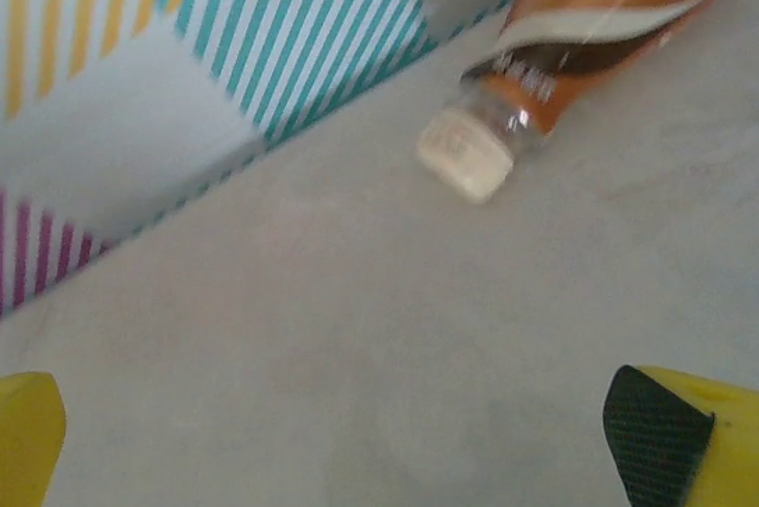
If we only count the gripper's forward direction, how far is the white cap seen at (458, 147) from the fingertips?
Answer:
about 10.3 cm
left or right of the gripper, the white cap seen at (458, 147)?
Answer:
right
